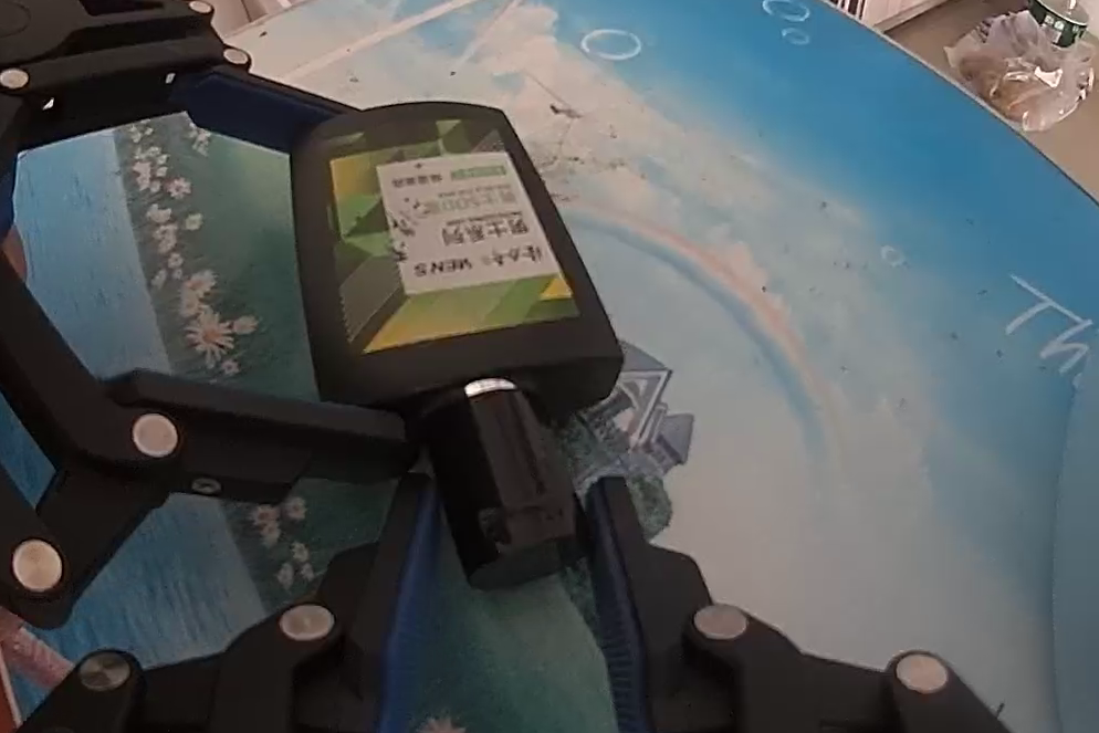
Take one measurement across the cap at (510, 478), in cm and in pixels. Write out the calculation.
Real size ≈ 2.2 cm
Opposite edges: (443, 501), (564, 461)
Size in pixels = √((564 - 443)² + (501 - 461)²) = 127 px
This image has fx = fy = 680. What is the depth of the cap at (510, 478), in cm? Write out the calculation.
Depth = focal length · real size / size in pixels = 680 · 2.2 / 127 = 11.8 cm
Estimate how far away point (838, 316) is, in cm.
16.0
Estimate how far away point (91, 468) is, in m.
0.083
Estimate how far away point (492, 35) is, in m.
0.240
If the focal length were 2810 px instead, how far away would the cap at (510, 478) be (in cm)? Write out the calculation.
Depth = focal length · real size / size in pixels = 2810 · 2.2 / 127 = 48.7 cm
